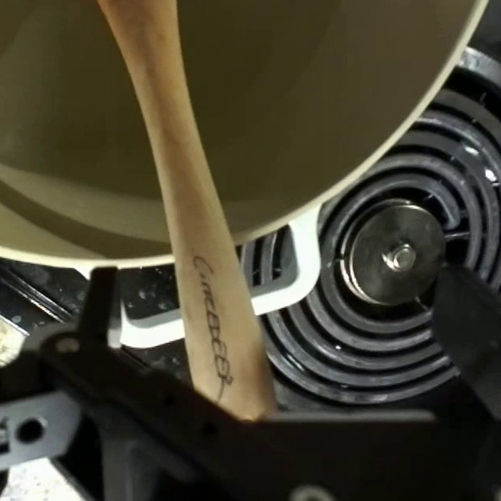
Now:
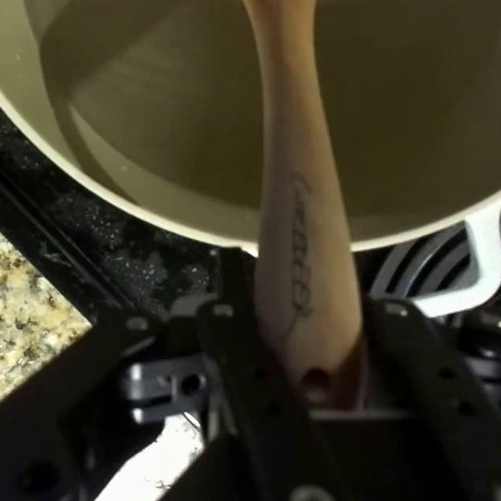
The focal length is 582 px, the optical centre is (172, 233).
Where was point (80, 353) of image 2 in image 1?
on the gripper
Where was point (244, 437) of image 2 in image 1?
on the gripper
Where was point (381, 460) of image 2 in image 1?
on the gripper
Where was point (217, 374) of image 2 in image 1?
on the gripper
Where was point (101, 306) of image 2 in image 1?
out of view
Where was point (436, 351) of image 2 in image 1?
on the gripper
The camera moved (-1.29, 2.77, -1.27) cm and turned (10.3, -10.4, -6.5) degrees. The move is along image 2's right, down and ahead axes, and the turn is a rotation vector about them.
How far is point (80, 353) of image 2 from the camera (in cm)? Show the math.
In image 1: it moves with the camera, so can't triangulate
Depth ≈ 11.7 cm
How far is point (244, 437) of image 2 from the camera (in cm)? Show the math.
In image 1: it moves with the camera, so can't triangulate
Depth ≈ 8.2 cm
